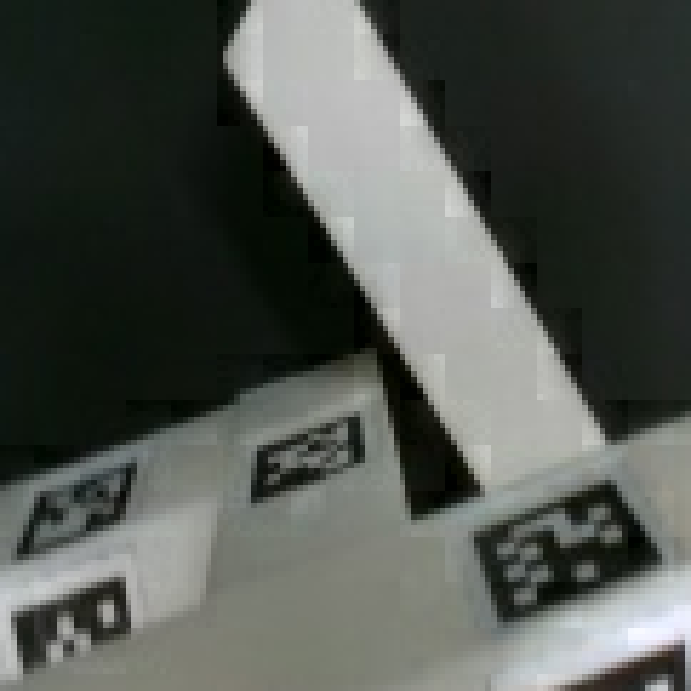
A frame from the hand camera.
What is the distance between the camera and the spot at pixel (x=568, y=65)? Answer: 188 mm
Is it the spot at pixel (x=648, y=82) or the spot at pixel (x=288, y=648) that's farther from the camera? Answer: The spot at pixel (x=648, y=82)
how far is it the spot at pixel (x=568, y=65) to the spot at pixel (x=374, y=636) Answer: 106 mm
